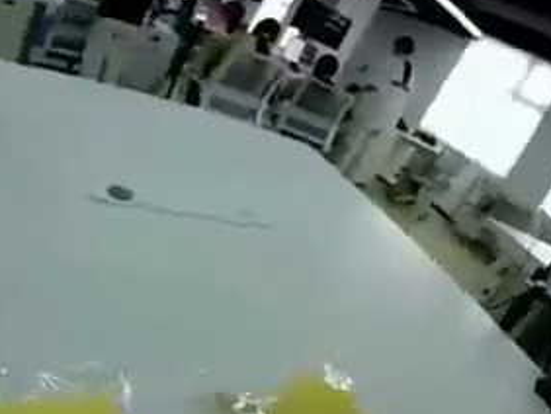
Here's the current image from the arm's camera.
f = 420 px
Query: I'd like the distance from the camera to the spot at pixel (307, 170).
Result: 1.09 m
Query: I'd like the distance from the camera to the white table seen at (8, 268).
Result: 0.33 m
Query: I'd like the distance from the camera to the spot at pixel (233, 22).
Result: 3.51 m
